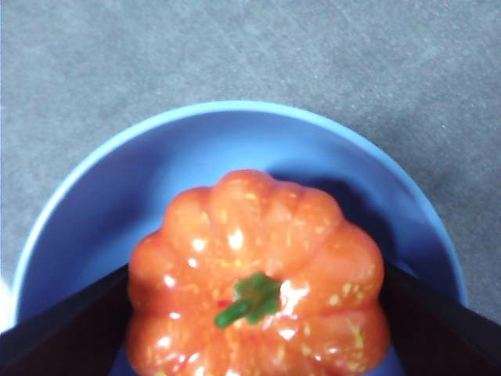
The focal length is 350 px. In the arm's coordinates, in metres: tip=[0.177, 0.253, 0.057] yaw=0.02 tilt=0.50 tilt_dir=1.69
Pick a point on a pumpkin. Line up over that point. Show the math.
Pumpkin: pixel (257, 294)
Where the gripper would land: (259, 271)
Gap right in the image ~ 0.001 m
Gap up in the image ~ -0.002 m
Image right, in the arm's axes = (cos(yaw), sin(yaw)) = (cos(0.02), sin(0.02)) = (1.000, 0.020)
Image up, in the arm's axes = (-sin(yaw), cos(yaw)) = (-0.020, 1.000)
Move = gap right * image right + gap up * image up = 0.001 * (1.000, 0.020) + (-0.002) * (-0.020, 1.000) = (0.001, -0.002) m
New position = tip + move = (0.177, 0.253) + (0.001, -0.002) = (0.178, 0.251) m
Length of the move = sqrt(0.001**2 + (-0.002)**2) = 0.002 m
Lined up before moving (within 0.02 m)? 0.002 < 0.02, so yes
